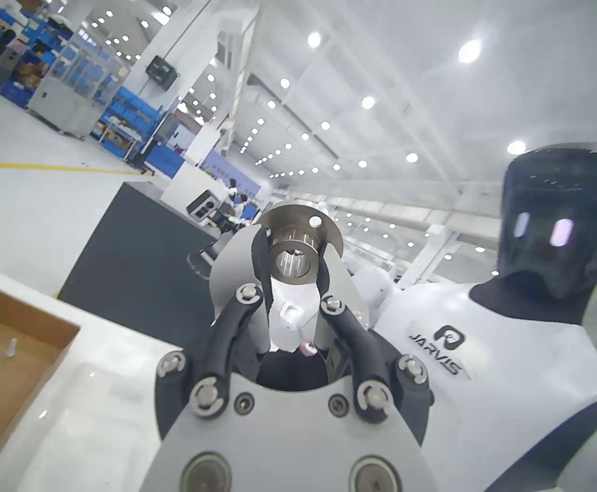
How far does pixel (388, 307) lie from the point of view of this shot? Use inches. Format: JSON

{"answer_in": 16.1}

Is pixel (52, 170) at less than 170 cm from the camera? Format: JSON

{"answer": false}

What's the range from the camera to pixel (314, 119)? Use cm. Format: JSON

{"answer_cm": 583.6}

